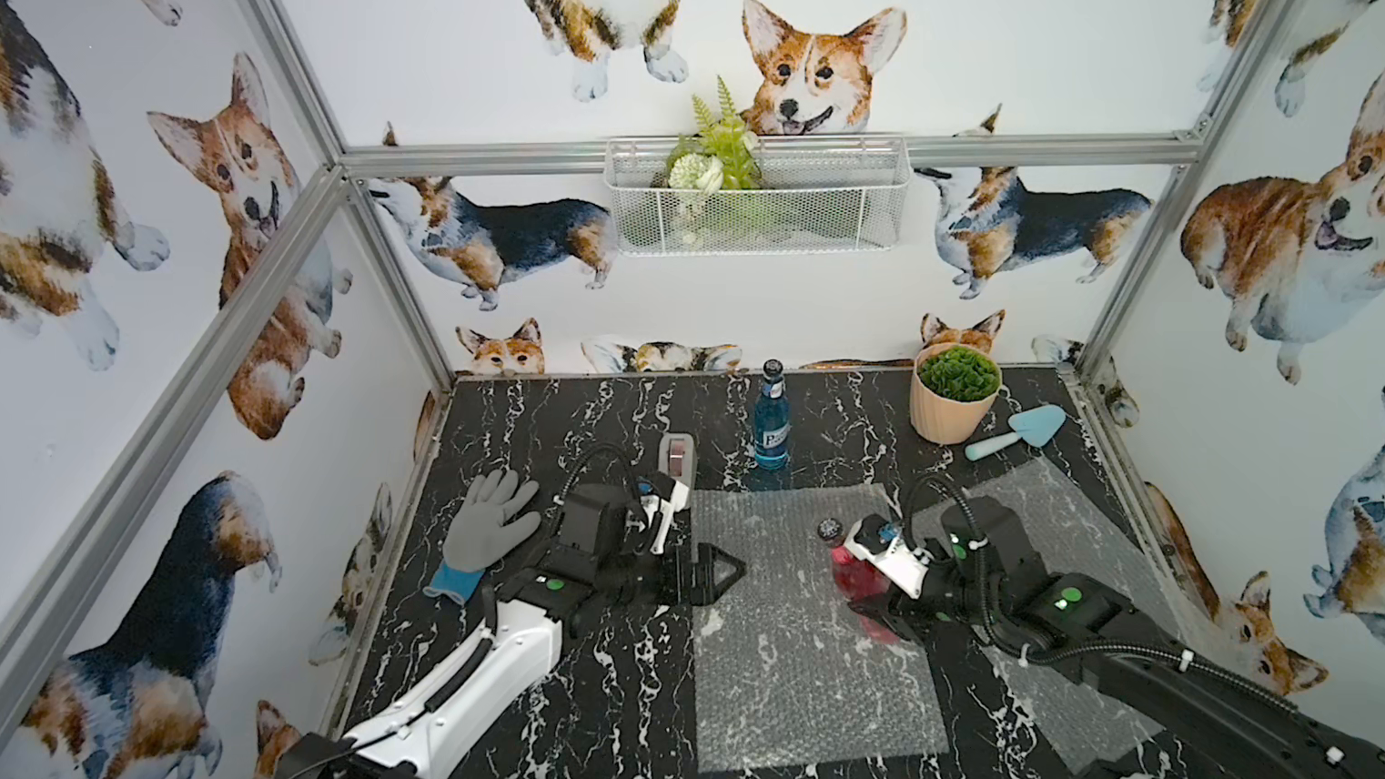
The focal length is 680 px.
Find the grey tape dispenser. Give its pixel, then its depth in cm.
(677, 455), 104.5 cm
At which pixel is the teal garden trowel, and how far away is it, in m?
(1038, 426), 1.157 m
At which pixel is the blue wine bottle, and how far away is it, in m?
(773, 410), 1.008 m
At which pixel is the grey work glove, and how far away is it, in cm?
(491, 520), 103.1 cm
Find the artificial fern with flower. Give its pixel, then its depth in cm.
(713, 175), 82.8 cm
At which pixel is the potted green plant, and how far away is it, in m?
(955, 387), 1.064 m
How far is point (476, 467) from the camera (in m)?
1.113
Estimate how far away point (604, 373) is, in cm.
127.2
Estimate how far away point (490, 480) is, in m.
1.079
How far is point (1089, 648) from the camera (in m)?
0.545
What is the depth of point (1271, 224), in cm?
86.4
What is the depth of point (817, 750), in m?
0.825
